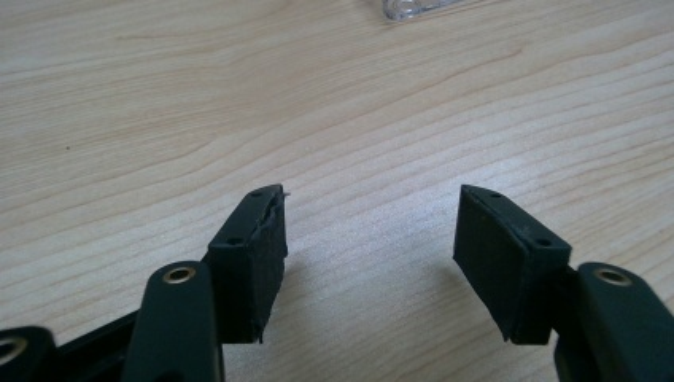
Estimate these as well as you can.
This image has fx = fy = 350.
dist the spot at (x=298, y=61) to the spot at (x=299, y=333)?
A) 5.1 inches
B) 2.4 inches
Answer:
A
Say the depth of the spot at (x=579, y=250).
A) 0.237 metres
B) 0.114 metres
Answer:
B
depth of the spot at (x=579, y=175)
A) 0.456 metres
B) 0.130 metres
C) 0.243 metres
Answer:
B
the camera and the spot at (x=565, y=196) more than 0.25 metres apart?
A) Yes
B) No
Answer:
B
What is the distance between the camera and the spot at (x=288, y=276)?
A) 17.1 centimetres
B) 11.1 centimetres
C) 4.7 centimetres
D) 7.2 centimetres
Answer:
B
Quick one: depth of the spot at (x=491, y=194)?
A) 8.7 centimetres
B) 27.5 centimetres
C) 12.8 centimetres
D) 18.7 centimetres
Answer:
A
